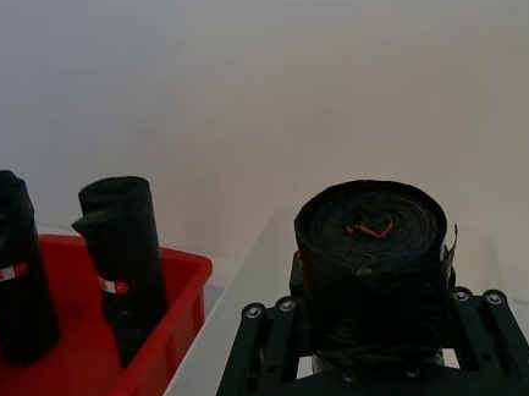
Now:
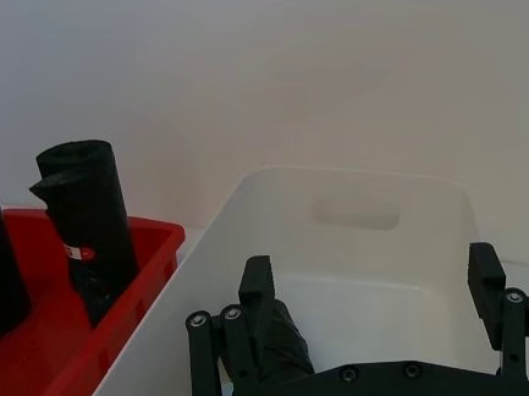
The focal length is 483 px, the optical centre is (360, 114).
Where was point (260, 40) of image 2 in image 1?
[293, 78]
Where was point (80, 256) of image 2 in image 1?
[114, 289]
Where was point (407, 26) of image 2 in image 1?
[438, 70]
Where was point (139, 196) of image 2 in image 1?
[166, 223]
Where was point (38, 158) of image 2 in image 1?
[80, 194]
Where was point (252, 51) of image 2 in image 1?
[284, 89]
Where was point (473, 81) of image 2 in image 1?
[502, 125]
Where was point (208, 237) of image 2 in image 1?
[240, 277]
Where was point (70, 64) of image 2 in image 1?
[106, 93]
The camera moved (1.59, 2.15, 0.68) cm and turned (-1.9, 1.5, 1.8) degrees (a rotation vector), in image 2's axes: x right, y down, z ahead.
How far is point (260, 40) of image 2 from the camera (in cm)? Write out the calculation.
In image 1: (293, 78)
Lens distortion: small
Corrected for the turn = (293, 78) rotated by (1.9, -1.5, -1.8) degrees = (278, 64)
Disparity in y = 64 - 40 = 24 px
Pixels from centre = 64 - 114 = -50 px
Depth = (focal length × move down - pixels from centre × move ahead) / disparity = (483 × 2.15 - (-50) × 0.68) / 24 = (1038.45 - (-34)) / 24 = 1072.45 / 24 = 44.7 cm
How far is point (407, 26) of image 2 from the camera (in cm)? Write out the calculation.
In image 1: (438, 70)
Lens distortion: small
Corrected for the turn = (438, 70) rotated by (1.9, -1.5, -1.8) degrees = (424, 52)
Disparity in y = 52 - 26 = 26 px
Pixels from centre = 52 - 114 = -62 px
Depth = (focal length × move down - pixels from centre × move ahead) / disparity = (483 × 2.15 - (-62) × 0.68) / 26 = (1038.45 - (-42.16)) / 26 = 1080.61 / 26 = 41.6 cm
